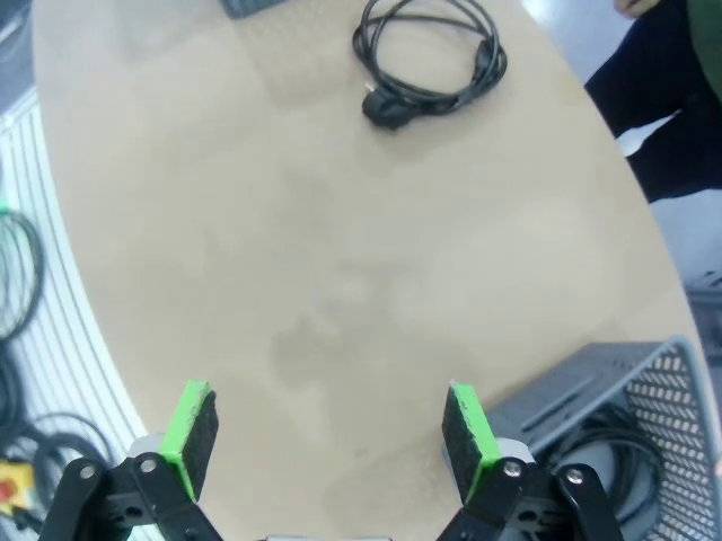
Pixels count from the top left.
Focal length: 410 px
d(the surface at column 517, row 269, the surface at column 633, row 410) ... 8.2 inches
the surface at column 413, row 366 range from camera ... 14.5 inches
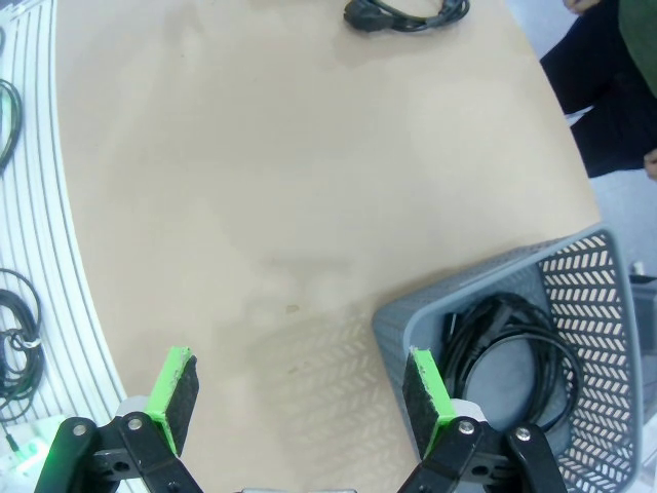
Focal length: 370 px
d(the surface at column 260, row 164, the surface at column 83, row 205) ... 7.5 inches
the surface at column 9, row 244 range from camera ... 17.3 inches
